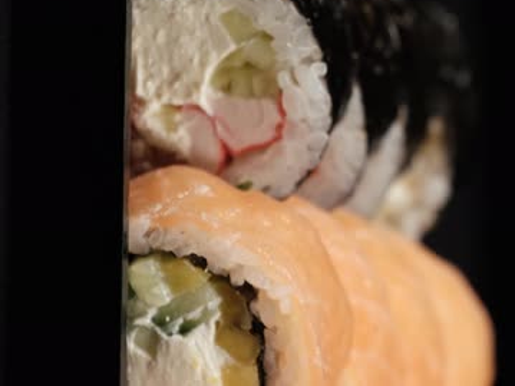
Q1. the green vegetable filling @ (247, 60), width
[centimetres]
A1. I'd estimate 0.9 centimetres.

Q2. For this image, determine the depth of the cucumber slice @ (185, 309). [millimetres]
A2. Roughly 267 millimetres from the viewpoint.

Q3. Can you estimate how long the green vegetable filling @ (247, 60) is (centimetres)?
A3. I make the green vegetable filling @ (247, 60) about 1.4 centimetres.

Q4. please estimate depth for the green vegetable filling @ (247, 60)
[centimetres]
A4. The depth is 28.1 centimetres.

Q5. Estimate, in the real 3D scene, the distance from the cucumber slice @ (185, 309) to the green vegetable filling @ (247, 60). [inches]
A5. 1.6 inches

